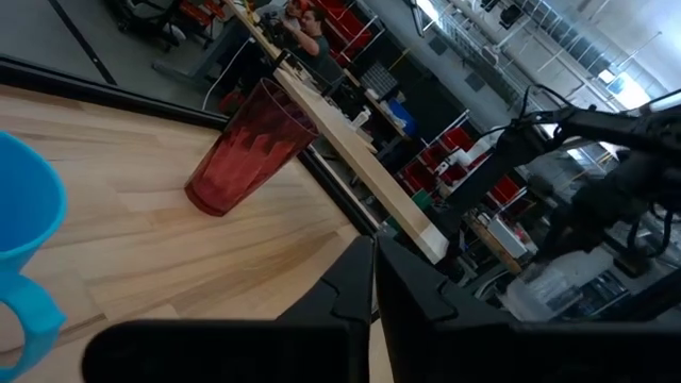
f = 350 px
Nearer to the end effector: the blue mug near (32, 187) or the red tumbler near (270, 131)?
blue mug
